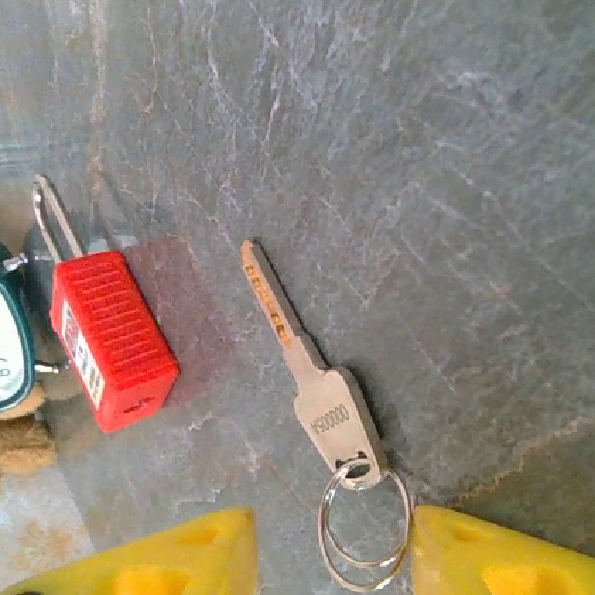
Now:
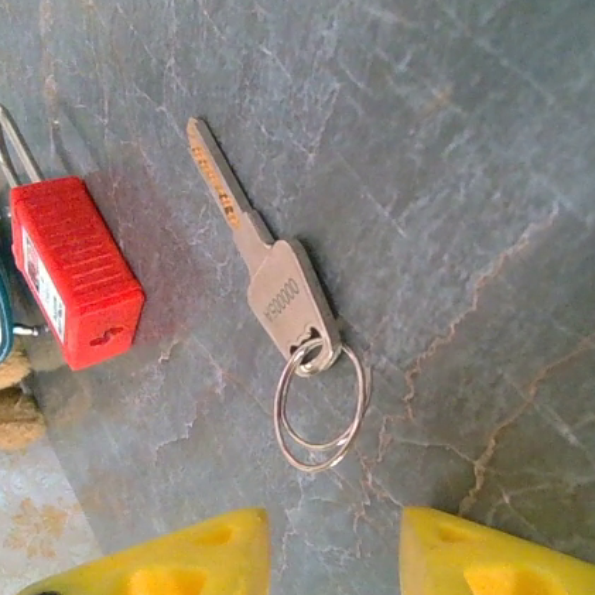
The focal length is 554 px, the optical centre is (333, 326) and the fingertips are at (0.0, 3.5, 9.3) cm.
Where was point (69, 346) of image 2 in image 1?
[105, 414]
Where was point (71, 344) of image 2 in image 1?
[106, 412]
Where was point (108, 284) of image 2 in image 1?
[145, 360]
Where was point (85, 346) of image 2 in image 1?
[119, 414]
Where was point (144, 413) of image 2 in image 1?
[169, 469]
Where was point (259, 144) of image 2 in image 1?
[313, 277]
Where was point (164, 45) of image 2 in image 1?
[221, 168]
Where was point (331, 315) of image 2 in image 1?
[379, 440]
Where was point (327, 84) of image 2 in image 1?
[386, 248]
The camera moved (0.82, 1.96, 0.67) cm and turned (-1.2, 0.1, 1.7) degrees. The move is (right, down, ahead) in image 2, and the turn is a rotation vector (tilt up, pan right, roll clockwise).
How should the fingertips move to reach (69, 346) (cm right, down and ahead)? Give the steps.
In image 1: (105, 414)
Lens distortion: small
With the camera's turn undone = (105, 414) rotated by (1.2, -0.1, -1.7) degrees = (107, 409)
Disparity in y = 409 - 346 = 63 px
Pixels from centre = 409 - 326 = 83 px
Depth = (focal length · move down - pixels from centre · move ahead) / disparity = (554 · 1.96 - 83 · 0.67) / 63 = (1085.84 - 55.61) / 63 = 1030.23 / 63 = 16.4 cm
Right of the camera = (x - centre x) · depth / focal length = (69 - 333) · 16.4 / 554 = -7.8 cm
Down from the camera = (y - centre y) · depth / focal length = (346 - 326) · 16.4 / 554 = 0.6 cm
From the fingertips = (right, down, depth) - fingertips = (-7.8, 0.6, 16.4) - (0.0, 3.5, 9.3) = (-7.8, -2.9, 7.1) cm
Would closing now pinch that exact spot? no
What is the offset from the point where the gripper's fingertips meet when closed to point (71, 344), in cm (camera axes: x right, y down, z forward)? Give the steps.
In image 1: (106, 412)
Lens distortion: small
With the camera's turn undone = (106, 412) rotated by (1.2, -0.1, -1.7) degrees = (108, 407)
Disparity in y = 407 - 344 = 63 px
Pixels from centre = 407 - 326 = 81 px
Depth = (focal length · move down - pixels from centre · move ahead) / disparity = (554 · 1.96 - 81 · 0.67) / 63 = (1085.84 - 54.27) / 63 = 1031.57 / 63 = 16.4 cm
Right of the camera = (x - centre x) · depth / focal length = (71 - 333) · 16.4 / 554 = -7.8 cm
Down from the camera = (y - centre y) · depth / focal length = (344 - 326) · 16.4 / 554 = 0.5 cm
From the fingertips = (right, down, depth) - fingertips = (-7.8, 0.5, 16.4) - (0.0, 3.5, 9.3) = (-7.8, -3.0, 7.1) cm
Would closing now pinch that exact spot? no
